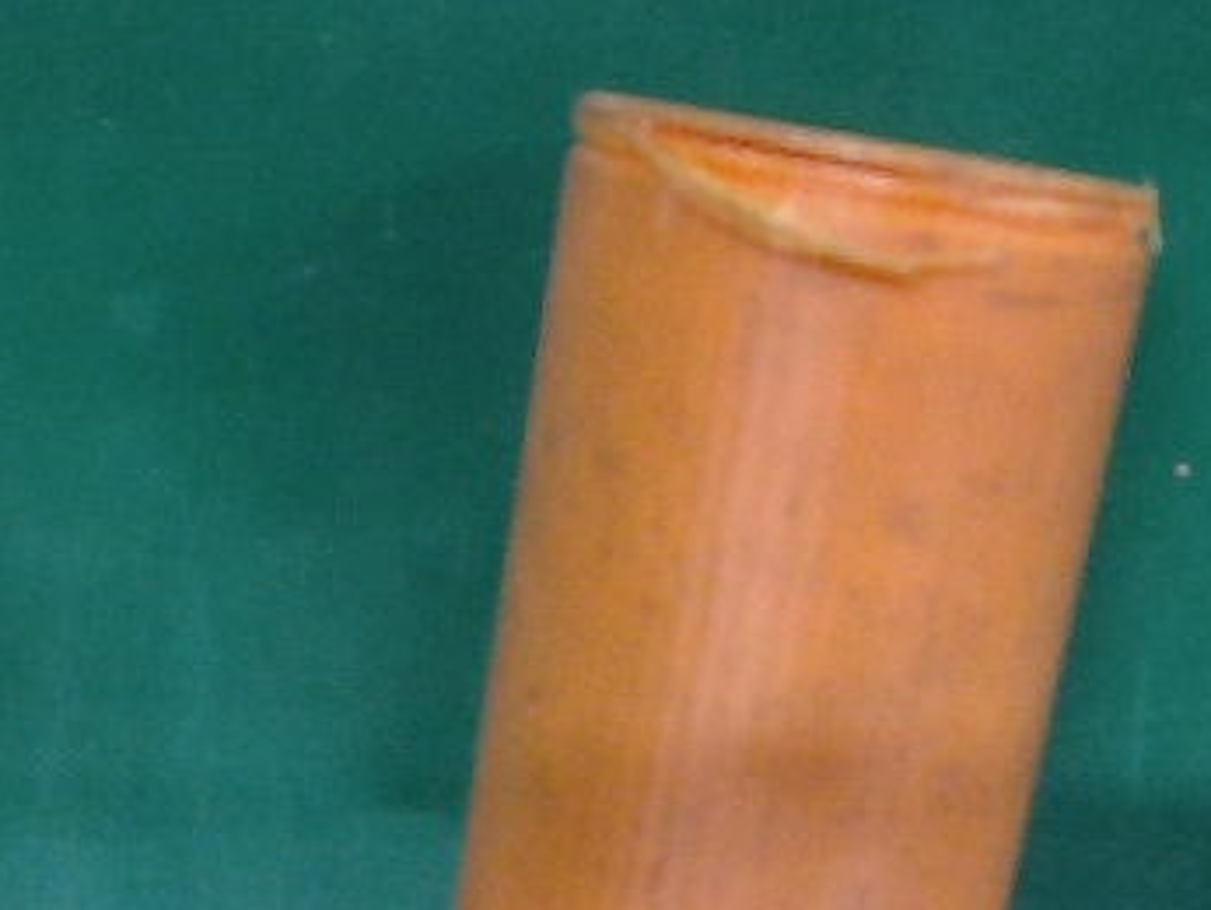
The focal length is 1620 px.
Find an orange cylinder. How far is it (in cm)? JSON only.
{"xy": [831, 369], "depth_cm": 12.0}
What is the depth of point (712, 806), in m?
0.13
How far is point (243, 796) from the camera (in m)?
0.15
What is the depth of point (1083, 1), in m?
0.14
